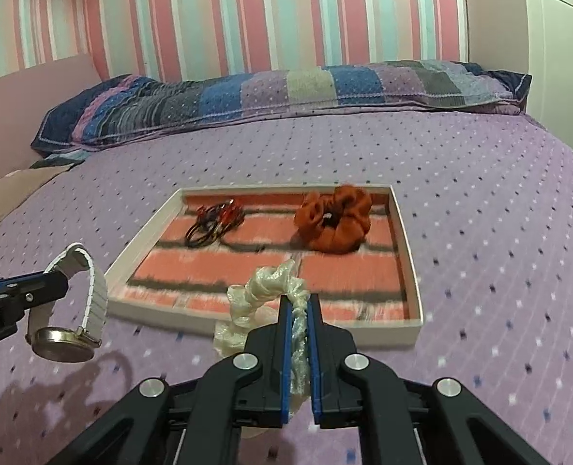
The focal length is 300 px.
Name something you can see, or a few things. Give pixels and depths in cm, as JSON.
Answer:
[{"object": "shiny cream scrunchie", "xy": [264, 293], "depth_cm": 12.3}, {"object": "watch", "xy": [75, 305], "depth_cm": 30.7}]

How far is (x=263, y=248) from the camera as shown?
364mm

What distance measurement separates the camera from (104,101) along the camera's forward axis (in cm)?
116.8

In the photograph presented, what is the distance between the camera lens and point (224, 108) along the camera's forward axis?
3.170 ft

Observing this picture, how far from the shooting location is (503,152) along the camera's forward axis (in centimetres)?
55.2

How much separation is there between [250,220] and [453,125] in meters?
0.709

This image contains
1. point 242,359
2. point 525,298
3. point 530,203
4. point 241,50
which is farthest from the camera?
point 241,50

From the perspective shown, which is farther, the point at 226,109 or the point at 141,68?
the point at 141,68

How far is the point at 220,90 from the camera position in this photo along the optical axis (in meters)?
0.993

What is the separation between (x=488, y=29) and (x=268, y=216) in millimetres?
1476

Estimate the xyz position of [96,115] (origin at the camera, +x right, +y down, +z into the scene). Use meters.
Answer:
(-0.882, -0.536, 1.103)

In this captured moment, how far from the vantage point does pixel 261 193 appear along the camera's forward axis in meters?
0.439

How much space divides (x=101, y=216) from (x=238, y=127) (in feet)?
1.819

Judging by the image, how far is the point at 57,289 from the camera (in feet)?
0.491

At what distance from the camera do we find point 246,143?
0.770 meters

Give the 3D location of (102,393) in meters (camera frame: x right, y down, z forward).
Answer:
(-0.169, 0.146, 0.205)

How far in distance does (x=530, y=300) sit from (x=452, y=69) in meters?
1.235

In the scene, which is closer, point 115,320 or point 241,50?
point 115,320
